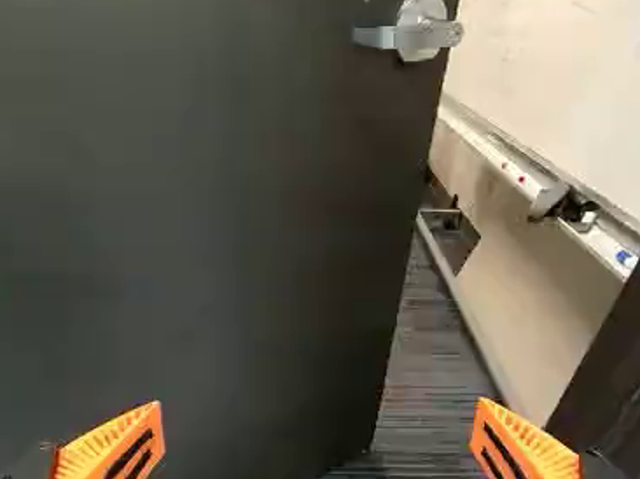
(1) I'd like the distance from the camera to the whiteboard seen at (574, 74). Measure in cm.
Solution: It's about 104.9 centimetres away.
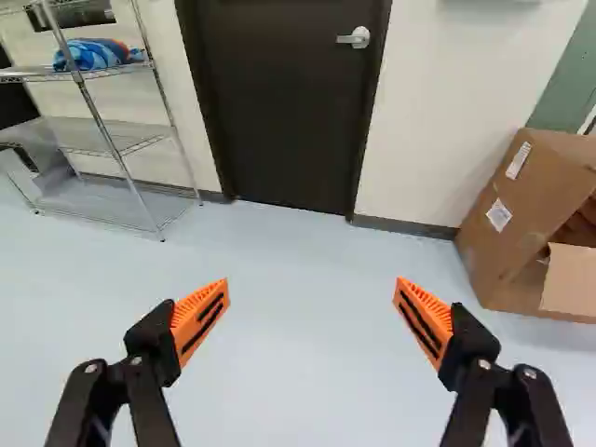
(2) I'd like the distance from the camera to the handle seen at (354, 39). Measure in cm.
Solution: It's about 93.8 centimetres away.
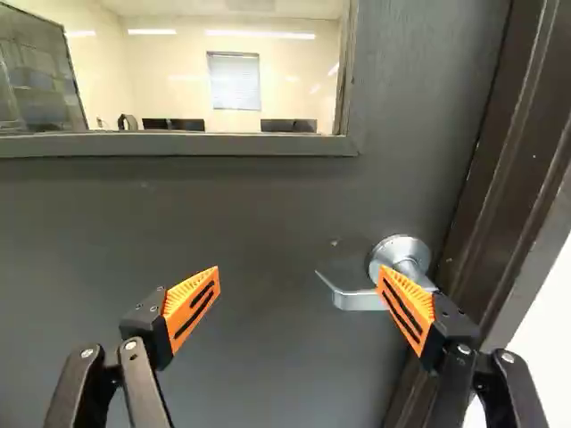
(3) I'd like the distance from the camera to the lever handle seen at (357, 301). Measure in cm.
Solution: It's about 24.2 centimetres away.
